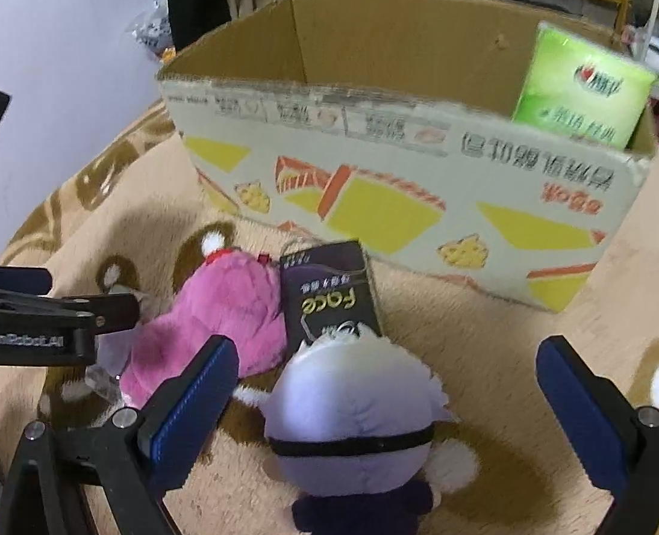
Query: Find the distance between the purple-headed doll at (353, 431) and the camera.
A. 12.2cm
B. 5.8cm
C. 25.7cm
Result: A
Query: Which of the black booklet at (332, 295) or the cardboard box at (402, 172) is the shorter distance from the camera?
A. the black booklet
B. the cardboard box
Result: B
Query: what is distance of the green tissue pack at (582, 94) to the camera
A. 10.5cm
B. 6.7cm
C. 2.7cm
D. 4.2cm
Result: A
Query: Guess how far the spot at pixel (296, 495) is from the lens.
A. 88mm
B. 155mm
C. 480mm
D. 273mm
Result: B
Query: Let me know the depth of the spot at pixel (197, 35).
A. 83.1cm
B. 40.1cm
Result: A
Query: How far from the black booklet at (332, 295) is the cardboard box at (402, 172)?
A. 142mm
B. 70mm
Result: B
